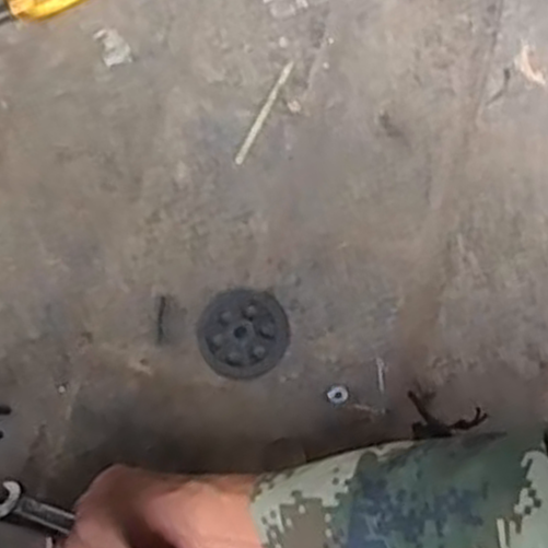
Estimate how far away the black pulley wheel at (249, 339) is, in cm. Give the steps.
Opposite edges: (196, 333), (290, 333)
True size ≈ 7.3 cm
Size in pixels = 290 - 196 = 94 px
Focal length ≈ 880 px
Depth = focal length * true size / size in pixels = 880 * 7.3 / 94 = 68.3 cm
